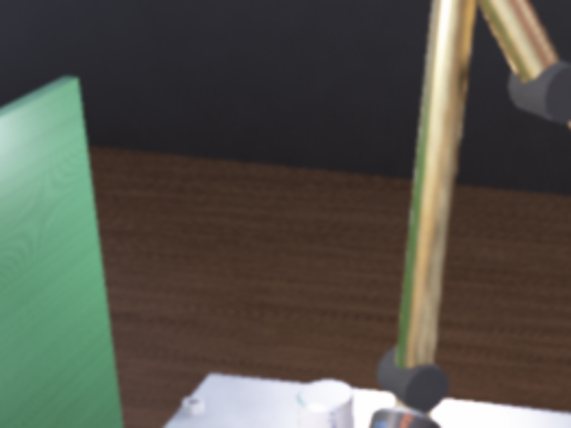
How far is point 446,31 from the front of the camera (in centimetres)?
120.4

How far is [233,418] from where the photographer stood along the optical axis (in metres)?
1.591

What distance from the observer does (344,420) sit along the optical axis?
1365 millimetres

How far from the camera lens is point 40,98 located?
155.1 cm
